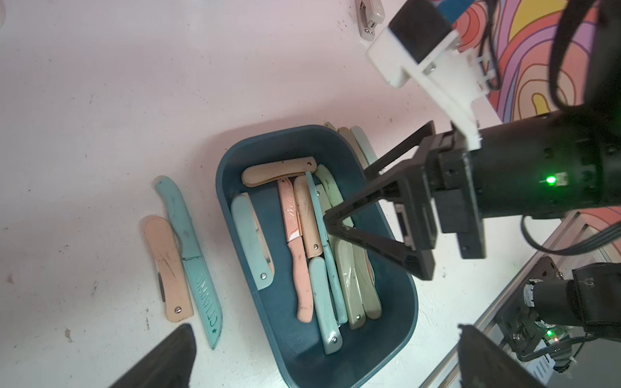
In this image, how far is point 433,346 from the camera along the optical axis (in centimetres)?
33.9

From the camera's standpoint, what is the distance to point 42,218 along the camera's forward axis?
24.6cm

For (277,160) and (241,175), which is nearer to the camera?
(241,175)

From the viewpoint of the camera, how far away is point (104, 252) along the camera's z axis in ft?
0.832

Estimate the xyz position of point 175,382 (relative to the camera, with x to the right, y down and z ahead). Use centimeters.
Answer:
(-4.2, 5.6, 8.6)

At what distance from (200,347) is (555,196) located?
0.297 metres

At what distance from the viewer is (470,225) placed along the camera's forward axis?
0.143 metres

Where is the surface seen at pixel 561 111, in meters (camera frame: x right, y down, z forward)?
(0.145, -0.044, 0.144)

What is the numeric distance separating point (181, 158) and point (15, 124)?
0.142m

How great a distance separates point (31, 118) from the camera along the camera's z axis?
0.267 m

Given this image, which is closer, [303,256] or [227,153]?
[227,153]

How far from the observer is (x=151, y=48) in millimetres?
335

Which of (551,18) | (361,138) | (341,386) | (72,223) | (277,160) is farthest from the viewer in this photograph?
(551,18)

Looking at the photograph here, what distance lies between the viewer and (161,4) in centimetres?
36.0

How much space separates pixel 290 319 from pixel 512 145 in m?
0.250

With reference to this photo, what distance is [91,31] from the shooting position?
1.034 ft

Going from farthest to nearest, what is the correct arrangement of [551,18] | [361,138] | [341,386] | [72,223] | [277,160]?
[551,18] > [361,138] > [277,160] > [72,223] > [341,386]

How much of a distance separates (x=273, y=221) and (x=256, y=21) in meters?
0.301

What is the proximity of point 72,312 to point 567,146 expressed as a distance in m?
0.370

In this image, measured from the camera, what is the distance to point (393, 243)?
176mm

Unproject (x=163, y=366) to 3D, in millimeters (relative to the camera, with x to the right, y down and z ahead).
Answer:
(-42, 47, 80)
